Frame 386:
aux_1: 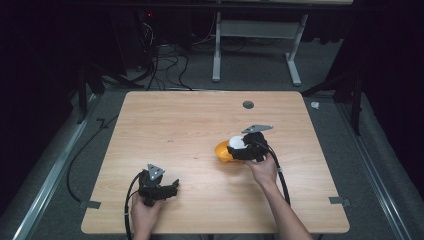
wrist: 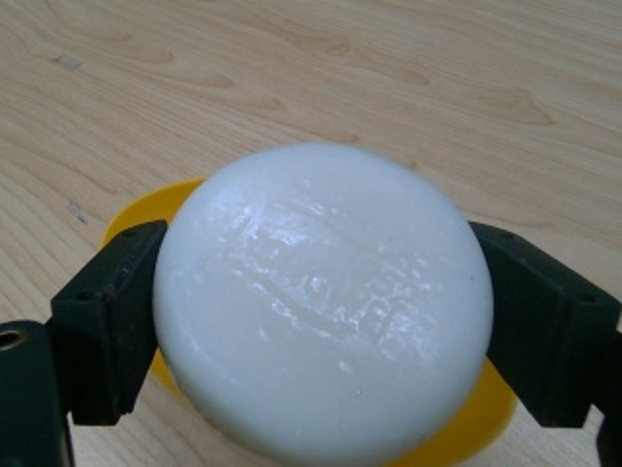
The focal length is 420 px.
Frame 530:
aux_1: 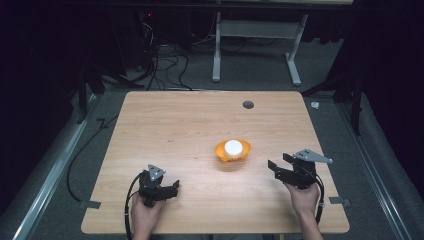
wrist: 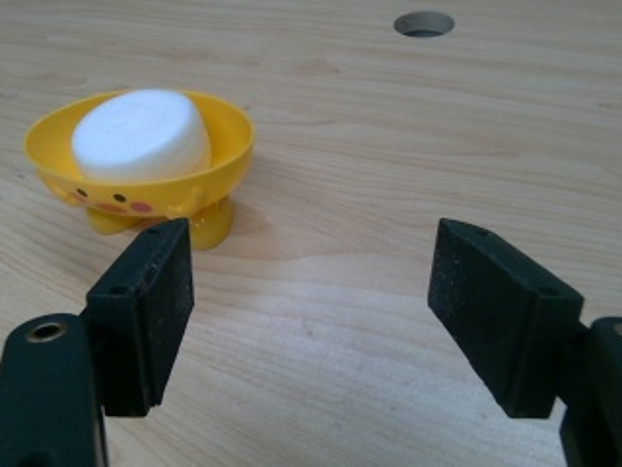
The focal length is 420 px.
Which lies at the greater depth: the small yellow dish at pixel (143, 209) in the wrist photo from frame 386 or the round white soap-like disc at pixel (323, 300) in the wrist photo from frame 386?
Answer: The small yellow dish.
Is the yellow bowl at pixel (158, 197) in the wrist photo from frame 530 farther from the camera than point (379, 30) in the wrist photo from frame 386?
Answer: No.
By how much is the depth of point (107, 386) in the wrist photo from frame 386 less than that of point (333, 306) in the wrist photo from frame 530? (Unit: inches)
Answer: 5.3 inches.
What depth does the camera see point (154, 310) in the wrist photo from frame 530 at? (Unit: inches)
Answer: About 2.9 inches.
